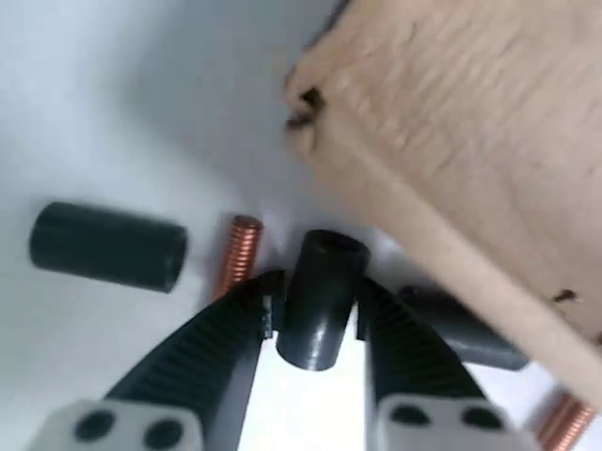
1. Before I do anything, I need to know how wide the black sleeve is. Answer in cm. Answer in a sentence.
That'd be about 1.7 cm.
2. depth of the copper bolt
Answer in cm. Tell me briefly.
Looks like 10.6 cm.
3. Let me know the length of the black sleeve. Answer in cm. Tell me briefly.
Best guess, 3.6 cm.
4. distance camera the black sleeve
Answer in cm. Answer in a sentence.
It's 10.3 cm away.
